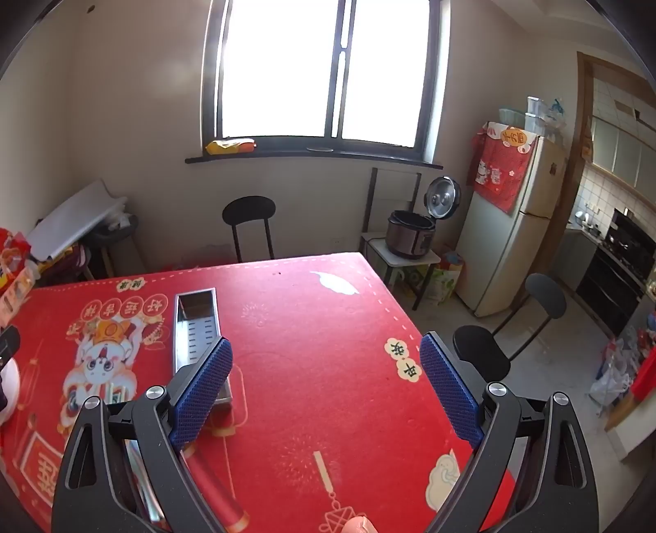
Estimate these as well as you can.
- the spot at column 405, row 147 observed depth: 152.9 cm.
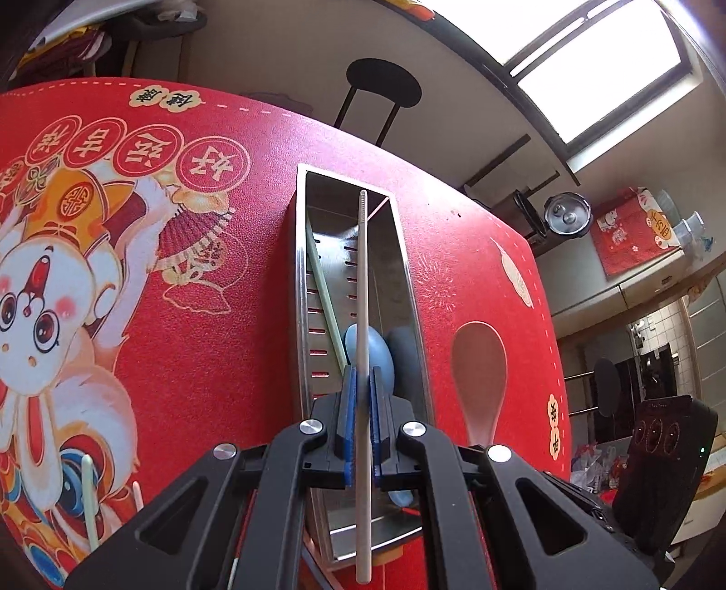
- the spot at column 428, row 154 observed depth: 111.9 cm.
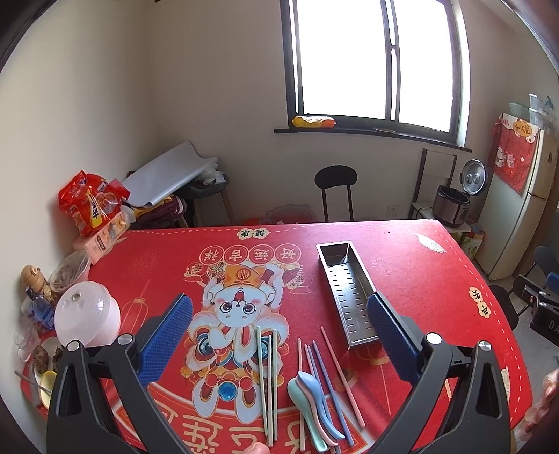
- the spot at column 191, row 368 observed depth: 32.9 cm.
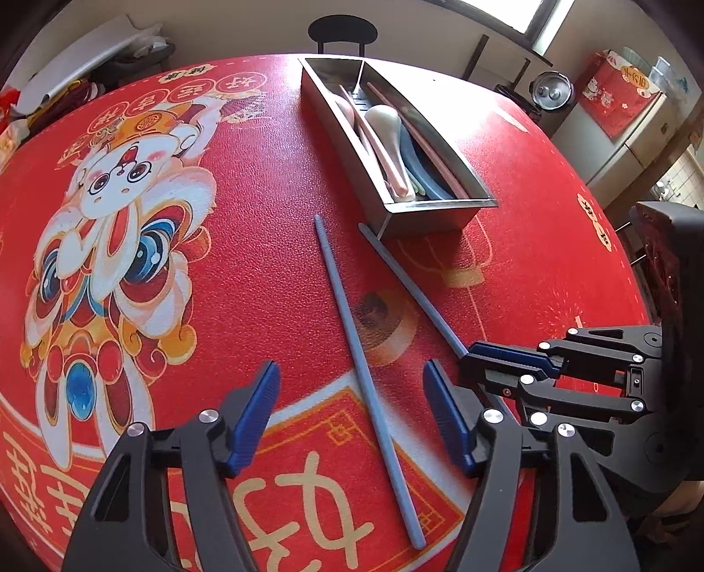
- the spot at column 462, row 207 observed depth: 16.0 cm.
